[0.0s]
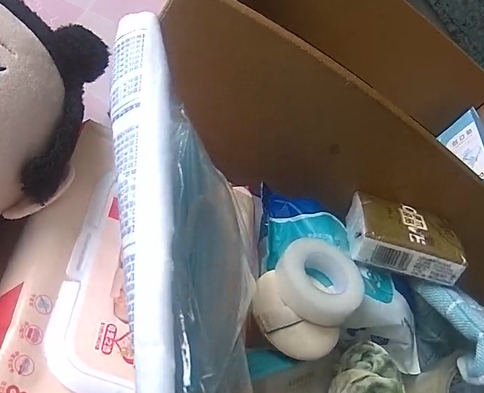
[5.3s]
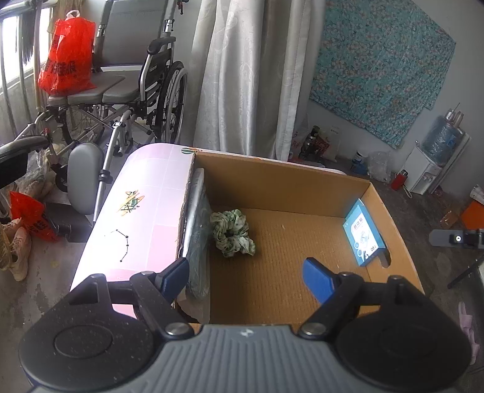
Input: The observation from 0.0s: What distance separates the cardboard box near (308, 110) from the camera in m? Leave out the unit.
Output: 0.306
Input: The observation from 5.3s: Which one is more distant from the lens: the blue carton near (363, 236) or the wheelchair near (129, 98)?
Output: wheelchair
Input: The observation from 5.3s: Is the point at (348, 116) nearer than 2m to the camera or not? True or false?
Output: True.
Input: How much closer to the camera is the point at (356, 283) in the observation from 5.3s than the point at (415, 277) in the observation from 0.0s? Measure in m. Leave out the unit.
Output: 0.240
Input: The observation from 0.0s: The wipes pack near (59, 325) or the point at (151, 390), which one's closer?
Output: point at (151, 390)
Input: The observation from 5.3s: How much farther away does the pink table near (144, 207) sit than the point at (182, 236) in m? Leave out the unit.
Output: 0.155
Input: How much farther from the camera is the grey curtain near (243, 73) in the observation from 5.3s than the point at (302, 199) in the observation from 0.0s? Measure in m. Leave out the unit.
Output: 0.378
